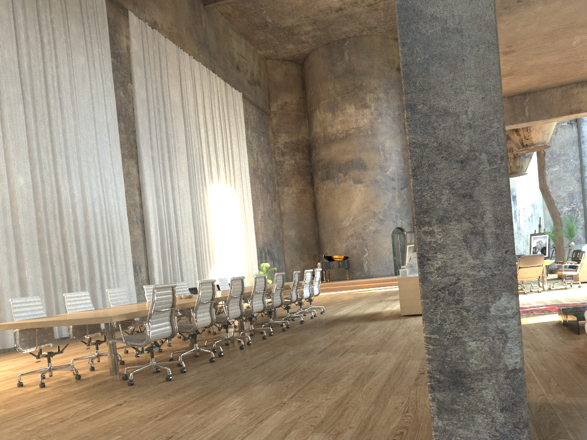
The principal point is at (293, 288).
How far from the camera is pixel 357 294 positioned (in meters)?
17.7

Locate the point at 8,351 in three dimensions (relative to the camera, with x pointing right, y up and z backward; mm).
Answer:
(-5471, -1219, -9683)

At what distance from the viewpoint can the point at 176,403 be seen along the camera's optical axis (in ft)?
14.1

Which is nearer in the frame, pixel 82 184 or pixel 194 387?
pixel 194 387

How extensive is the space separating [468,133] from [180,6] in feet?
58.7

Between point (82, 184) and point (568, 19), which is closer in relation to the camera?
point (568, 19)

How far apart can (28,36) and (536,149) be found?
12525 mm

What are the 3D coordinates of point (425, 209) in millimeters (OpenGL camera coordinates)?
(642, 384, -2459)

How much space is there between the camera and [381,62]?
2354 cm

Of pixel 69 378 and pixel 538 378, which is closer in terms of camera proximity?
pixel 538 378

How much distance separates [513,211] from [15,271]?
1947 centimetres

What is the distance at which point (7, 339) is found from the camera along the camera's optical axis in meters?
9.44

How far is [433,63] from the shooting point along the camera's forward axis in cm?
241

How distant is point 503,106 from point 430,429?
1841 mm

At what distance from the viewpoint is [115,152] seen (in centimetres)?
1300

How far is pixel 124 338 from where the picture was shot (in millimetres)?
5464

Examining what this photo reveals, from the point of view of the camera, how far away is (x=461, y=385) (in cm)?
246

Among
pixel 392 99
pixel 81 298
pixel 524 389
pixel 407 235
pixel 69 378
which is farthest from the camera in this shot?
pixel 407 235

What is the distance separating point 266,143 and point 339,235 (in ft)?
18.4

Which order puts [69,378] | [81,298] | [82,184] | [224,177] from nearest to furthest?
[69,378] < [81,298] < [82,184] < [224,177]

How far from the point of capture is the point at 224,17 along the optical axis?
2050 cm

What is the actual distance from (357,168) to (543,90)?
1477 centimetres

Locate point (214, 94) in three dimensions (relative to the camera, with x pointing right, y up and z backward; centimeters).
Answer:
(-295, 720, -1870)
